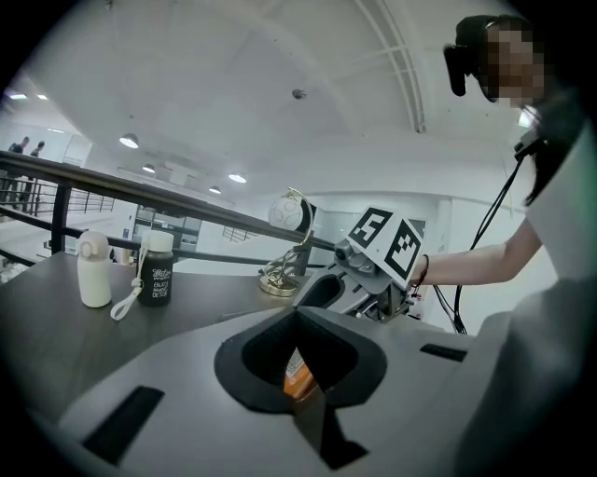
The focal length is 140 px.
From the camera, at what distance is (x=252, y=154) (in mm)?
3872

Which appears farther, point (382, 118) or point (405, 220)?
point (382, 118)

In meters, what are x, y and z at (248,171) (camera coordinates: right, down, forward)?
(-1.698, -2.453, 4.746)

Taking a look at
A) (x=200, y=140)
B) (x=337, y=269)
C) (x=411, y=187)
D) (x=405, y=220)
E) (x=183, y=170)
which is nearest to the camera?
(x=405, y=220)

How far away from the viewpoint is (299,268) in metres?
1.100

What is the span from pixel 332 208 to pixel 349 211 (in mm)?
666

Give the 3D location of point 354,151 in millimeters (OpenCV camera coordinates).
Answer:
(1300, -1894, 2628)

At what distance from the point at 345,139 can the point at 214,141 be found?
3.607 meters

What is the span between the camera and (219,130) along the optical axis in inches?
115.02

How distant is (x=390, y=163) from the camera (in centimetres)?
211.2

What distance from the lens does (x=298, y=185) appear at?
12.034 feet

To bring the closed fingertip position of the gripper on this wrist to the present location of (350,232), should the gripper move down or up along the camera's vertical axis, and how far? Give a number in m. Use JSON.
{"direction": "up", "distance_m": 0.062}

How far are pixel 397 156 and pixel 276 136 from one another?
2833mm

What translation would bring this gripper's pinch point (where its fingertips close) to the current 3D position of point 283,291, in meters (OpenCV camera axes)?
(-0.052, 0.144, 0.396)

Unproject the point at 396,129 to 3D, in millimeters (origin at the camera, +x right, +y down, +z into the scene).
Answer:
(2018, -2157, 2003)

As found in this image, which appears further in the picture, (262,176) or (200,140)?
(262,176)

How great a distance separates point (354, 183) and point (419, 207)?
2152mm

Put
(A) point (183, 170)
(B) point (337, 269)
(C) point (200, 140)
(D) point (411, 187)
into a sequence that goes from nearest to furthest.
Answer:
1. (B) point (337, 269)
2. (D) point (411, 187)
3. (C) point (200, 140)
4. (A) point (183, 170)

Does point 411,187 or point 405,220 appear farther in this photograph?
point 411,187

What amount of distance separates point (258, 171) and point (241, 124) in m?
1.975

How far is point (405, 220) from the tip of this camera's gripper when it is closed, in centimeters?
13.3

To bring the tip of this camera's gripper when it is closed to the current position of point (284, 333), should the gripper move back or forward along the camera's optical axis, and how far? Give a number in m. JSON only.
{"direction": "back", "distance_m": 0.026}

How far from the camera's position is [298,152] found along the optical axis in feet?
12.100

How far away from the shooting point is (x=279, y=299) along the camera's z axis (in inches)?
18.28

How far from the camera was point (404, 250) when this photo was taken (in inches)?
5.03

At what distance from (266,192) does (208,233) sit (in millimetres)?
2958

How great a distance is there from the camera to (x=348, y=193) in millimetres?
2777
